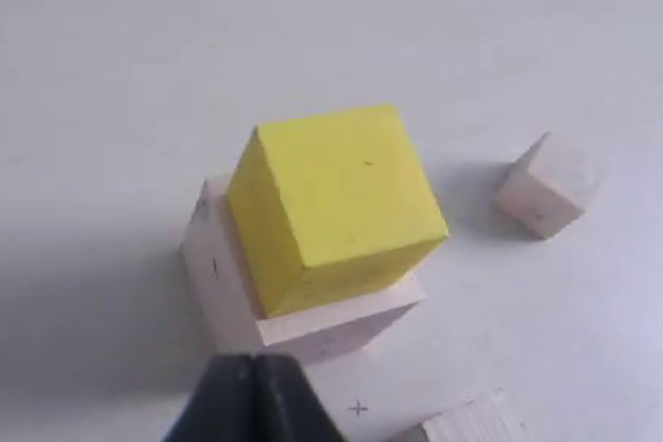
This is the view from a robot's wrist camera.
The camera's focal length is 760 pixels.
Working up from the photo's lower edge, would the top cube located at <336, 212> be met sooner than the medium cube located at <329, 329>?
no

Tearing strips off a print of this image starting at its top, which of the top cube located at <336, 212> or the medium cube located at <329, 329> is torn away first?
the top cube

